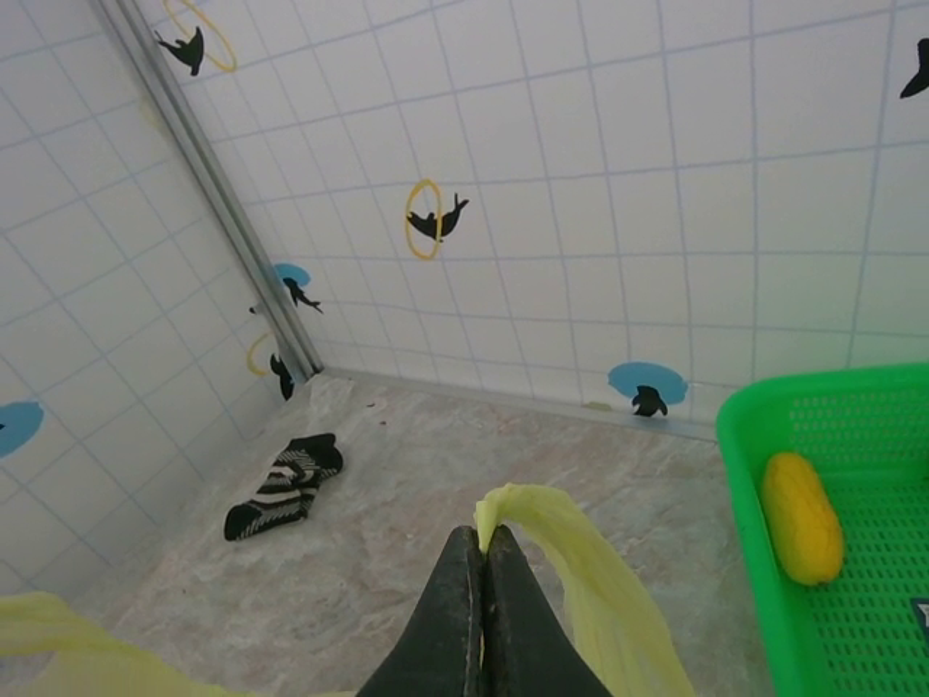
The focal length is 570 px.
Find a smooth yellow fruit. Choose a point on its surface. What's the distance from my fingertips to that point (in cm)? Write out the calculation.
Where the fingertips would meet: pixel (482, 557), depth ≈ 9.5 cm
Smooth yellow fruit: pixel (801, 516), depth ≈ 43.2 cm
Ahead = object depth - fingertip depth = 43.2 - 9.5 = 33.7 cm
Right of the fingertips ≈ 25.3 cm
Down from the fingertips ≈ 9.3 cm
Total distance = sqrt(ahead^2 + right^2 + down^2) = sqrt(33.7^2 + 25.3^2 + 9.3^2) = 43.2 cm
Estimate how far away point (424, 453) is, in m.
0.69
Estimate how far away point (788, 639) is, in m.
0.33
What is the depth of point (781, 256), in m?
0.49
